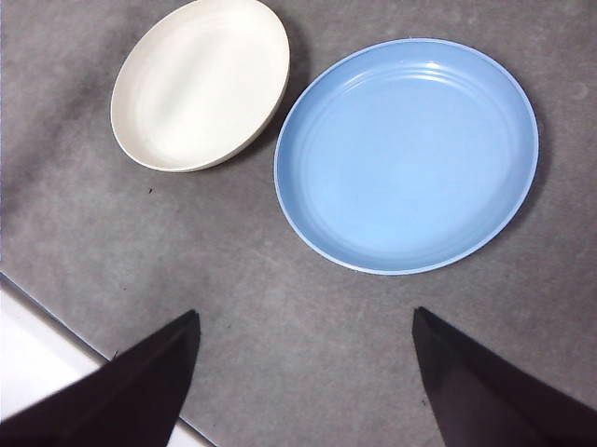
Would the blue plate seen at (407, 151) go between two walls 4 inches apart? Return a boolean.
False
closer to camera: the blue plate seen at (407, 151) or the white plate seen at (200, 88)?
blue plate
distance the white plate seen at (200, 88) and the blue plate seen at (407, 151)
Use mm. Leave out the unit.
230
